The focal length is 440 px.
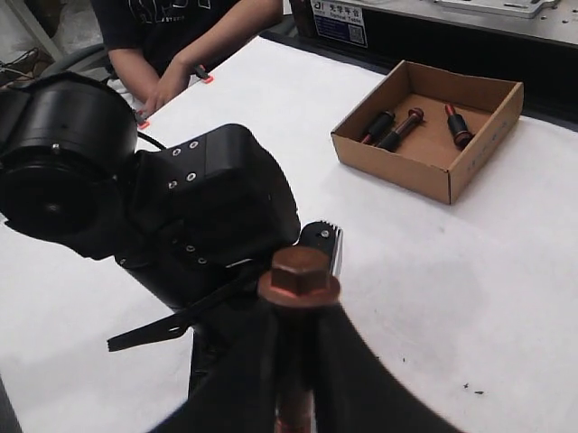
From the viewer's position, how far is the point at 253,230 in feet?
0.788

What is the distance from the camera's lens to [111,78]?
43.77 inches

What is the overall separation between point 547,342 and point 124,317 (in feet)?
1.295

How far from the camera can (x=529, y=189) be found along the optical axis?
0.435 metres

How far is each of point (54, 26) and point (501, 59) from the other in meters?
1.954

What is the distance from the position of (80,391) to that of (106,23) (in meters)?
0.836

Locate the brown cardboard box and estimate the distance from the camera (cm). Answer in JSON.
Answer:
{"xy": [388, 164], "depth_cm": 46.4}

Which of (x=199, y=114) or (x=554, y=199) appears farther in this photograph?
(x=199, y=114)

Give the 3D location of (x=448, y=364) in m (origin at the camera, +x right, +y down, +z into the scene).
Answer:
(0.125, 0.134, 0.356)

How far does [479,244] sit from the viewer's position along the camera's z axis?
0.414 metres

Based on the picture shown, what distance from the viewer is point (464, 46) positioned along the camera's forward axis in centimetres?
55.6

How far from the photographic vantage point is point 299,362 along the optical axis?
3.94 inches

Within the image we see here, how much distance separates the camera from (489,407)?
1.085 feet

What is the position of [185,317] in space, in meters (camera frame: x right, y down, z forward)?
(-0.066, 0.075, 0.276)

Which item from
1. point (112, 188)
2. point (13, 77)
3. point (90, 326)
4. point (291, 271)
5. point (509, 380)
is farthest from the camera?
point (13, 77)

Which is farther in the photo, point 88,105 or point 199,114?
point 199,114

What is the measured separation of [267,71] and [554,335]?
515mm

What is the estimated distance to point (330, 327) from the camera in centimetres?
9.3
